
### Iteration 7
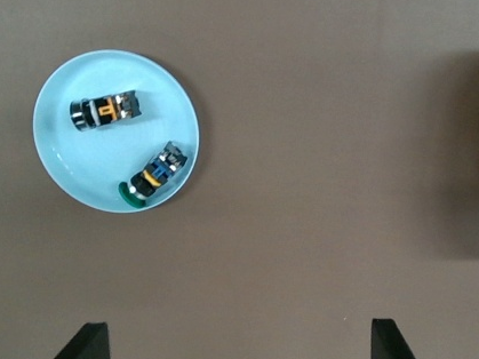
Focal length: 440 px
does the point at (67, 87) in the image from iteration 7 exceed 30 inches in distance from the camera No.

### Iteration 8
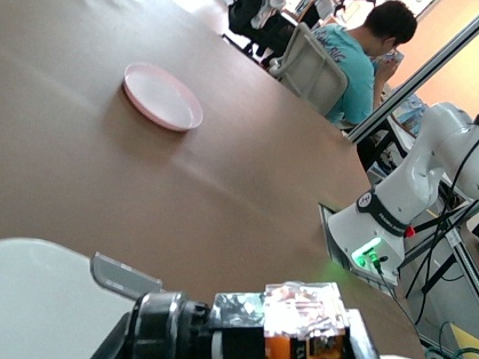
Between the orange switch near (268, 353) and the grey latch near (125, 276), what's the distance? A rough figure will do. 5 inches.
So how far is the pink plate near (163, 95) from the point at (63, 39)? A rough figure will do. 9 inches.
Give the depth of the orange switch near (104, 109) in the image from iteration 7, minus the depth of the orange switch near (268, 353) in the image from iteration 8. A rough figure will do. 14 inches.

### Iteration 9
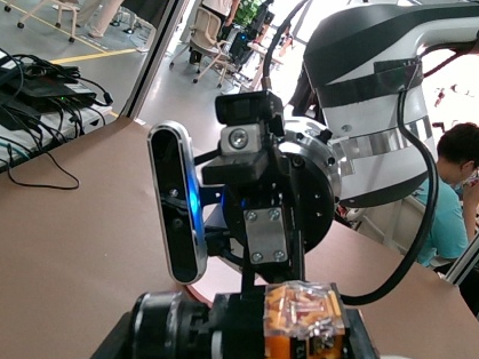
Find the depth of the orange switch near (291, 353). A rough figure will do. 5 inches.

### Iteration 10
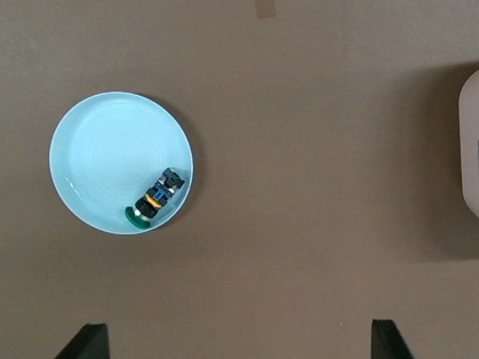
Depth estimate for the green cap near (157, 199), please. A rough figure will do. 22 inches.
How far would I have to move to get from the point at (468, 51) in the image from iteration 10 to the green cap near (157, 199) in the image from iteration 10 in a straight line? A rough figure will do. 17 inches.
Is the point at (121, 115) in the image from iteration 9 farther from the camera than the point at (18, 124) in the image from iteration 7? Yes.
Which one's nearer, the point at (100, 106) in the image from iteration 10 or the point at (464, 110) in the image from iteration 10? The point at (464, 110) in the image from iteration 10.
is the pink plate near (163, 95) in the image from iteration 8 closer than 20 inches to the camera No.
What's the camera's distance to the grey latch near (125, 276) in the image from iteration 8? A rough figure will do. 9 inches.
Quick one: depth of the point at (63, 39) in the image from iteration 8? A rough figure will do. 35 inches.
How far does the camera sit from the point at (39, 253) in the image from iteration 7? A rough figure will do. 22 inches.
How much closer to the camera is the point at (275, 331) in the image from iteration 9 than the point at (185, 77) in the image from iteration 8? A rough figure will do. 39 inches.
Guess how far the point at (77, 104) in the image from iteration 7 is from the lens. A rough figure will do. 19 inches.
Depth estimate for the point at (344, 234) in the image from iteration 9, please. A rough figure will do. 57 inches.
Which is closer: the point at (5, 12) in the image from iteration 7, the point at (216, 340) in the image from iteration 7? The point at (5, 12) in the image from iteration 7.
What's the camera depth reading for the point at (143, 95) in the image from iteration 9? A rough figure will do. 59 inches.
